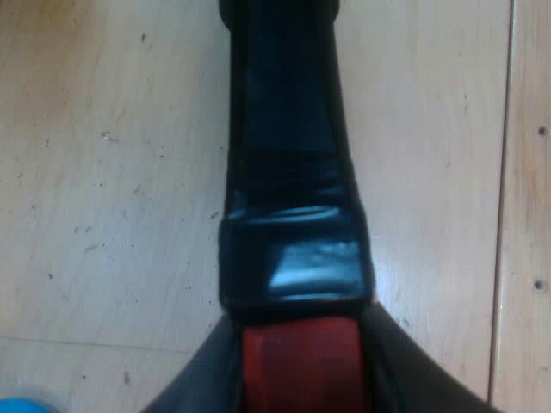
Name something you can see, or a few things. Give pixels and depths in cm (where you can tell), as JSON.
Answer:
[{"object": "pale wooden table", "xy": [103, 172], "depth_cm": 24.3}, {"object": "holder", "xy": [288, 103], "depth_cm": 10.5}, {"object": "wrapped band", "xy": [297, 258]}]

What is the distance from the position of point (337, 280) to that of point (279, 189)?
0.020 m

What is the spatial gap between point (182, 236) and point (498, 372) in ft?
0.473

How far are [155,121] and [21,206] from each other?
0.071 m

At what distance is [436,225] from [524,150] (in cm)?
5.4

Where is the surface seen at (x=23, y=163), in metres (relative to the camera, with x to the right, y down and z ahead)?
(-0.120, -0.026, 0.245)

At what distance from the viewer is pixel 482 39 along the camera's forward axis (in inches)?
9.89

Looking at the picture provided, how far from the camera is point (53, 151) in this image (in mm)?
246

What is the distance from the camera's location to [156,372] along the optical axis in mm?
219

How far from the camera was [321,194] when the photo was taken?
0.316ft

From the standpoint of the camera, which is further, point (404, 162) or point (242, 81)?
point (404, 162)

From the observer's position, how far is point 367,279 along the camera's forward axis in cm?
9.1

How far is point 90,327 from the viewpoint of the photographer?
22.5 cm

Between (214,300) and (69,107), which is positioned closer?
(214,300)

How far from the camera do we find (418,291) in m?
0.223

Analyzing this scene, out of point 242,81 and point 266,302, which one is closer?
point 266,302

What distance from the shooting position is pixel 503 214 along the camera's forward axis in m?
0.230

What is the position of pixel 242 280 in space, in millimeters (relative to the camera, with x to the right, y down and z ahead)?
(-7, 11, 90)
